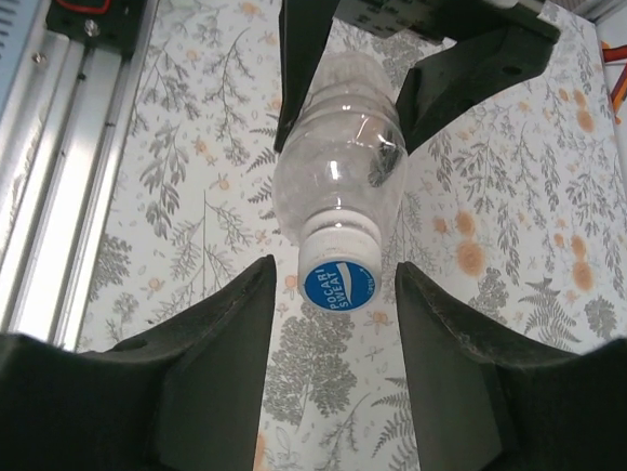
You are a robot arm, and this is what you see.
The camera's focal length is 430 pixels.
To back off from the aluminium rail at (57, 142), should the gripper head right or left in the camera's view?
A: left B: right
B
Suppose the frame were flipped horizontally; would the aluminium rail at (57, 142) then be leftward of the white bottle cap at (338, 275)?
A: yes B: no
B
